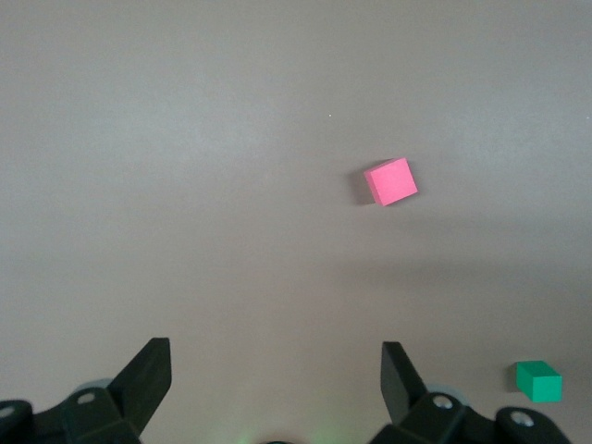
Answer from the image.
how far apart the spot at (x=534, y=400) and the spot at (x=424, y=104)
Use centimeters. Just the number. 55.4
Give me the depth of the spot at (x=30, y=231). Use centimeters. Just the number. 65.4
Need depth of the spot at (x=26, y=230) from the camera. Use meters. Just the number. 0.654
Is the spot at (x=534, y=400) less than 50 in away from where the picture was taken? yes
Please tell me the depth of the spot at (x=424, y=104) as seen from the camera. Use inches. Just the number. 23.7
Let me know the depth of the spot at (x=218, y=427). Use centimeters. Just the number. 70.7
